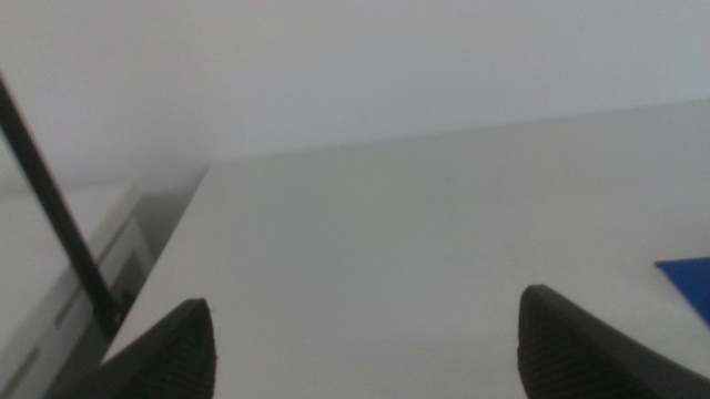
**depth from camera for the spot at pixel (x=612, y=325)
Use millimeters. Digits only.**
331

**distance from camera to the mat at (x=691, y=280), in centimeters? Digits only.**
35.6

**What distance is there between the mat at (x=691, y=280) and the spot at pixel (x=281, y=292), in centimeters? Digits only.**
30.4

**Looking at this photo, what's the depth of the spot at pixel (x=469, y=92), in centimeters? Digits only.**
62.6

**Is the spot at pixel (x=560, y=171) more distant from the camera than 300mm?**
yes

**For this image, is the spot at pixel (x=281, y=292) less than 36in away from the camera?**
yes

